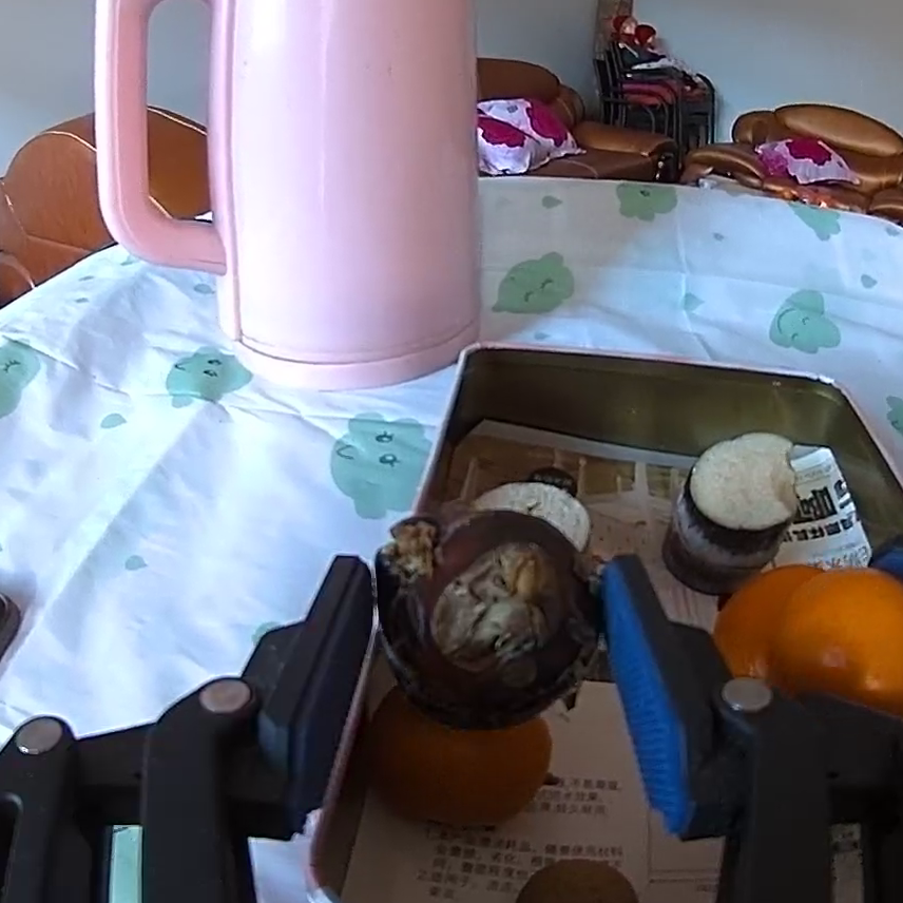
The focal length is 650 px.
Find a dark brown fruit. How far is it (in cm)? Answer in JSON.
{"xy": [487, 603], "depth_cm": 10.5}
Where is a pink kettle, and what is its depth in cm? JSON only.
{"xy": [341, 242], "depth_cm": 27.4}
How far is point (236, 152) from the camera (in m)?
0.25
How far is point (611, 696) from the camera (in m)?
0.16
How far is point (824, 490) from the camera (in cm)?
22.1
